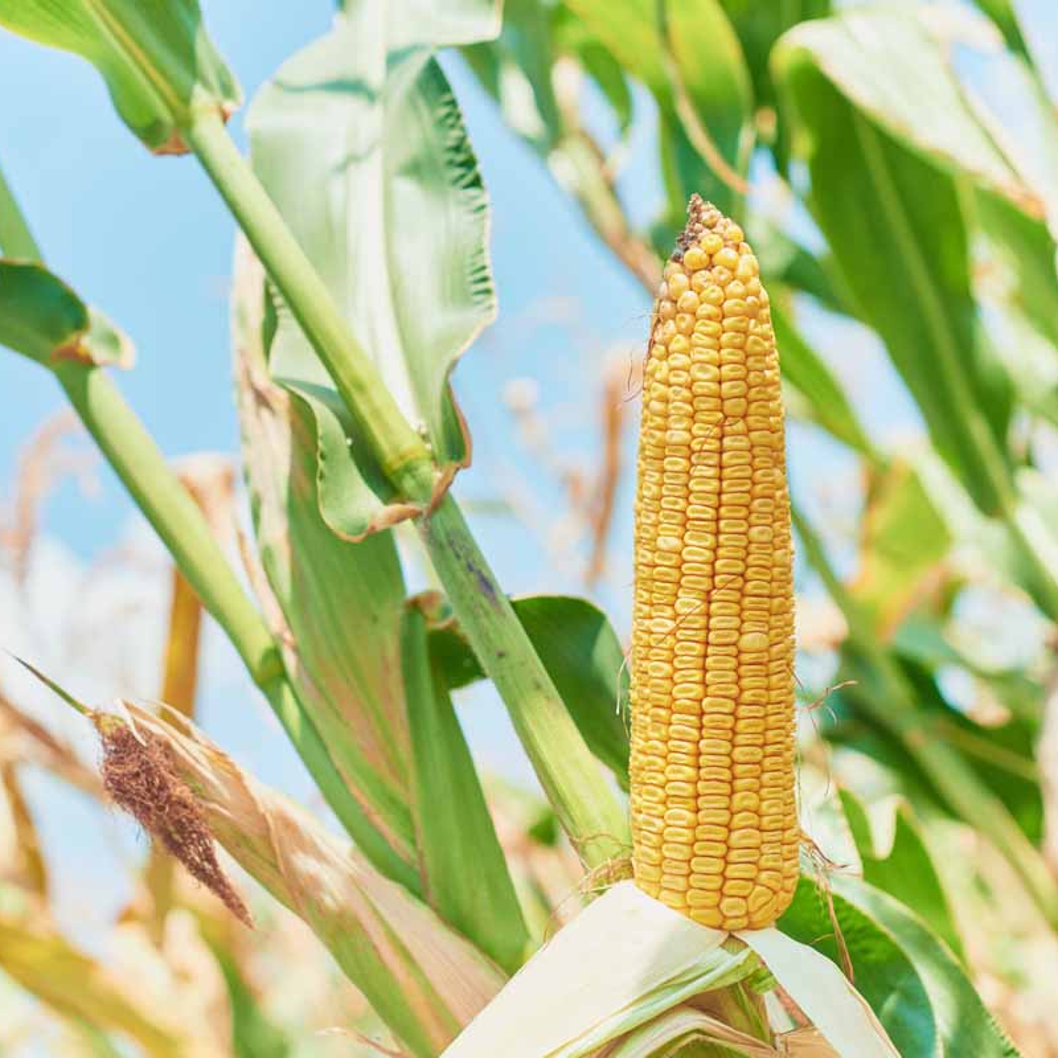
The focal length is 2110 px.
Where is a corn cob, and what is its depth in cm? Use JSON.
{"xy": [714, 595], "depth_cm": 54.6}
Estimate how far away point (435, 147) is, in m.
0.69
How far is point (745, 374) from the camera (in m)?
0.54
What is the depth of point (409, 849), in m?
0.65
